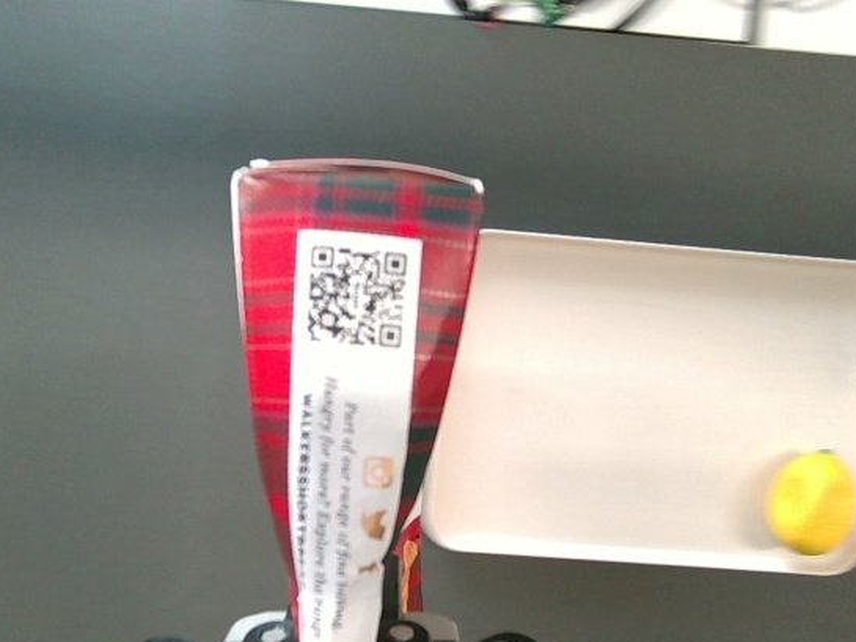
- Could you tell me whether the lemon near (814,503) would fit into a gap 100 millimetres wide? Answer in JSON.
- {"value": true}
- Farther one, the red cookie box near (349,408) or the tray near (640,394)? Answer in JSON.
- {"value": "tray"}
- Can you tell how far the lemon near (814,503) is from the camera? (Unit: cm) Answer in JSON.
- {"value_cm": 47.5}
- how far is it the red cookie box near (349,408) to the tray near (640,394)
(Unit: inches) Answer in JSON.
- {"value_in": 18.2}
